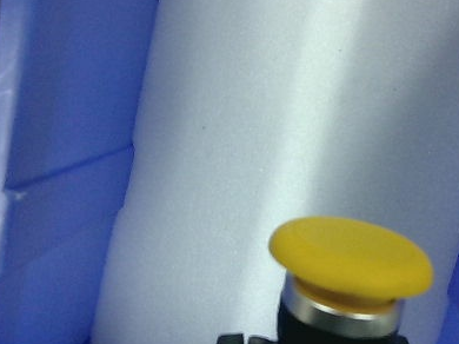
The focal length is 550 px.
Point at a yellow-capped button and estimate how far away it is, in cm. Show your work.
Pixel: (356, 265)
Edges: (269, 242), (428, 286)
Size in the image = √((428 - 269)² + (286 - 242)²) = 165 px
Actual size ≈ 4.2 cm
Depth = focal length · actual size / size in the image = 550 · 4.2 / 165 = 14.0 cm
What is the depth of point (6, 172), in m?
0.169
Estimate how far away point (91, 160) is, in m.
0.229
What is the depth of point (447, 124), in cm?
26.1
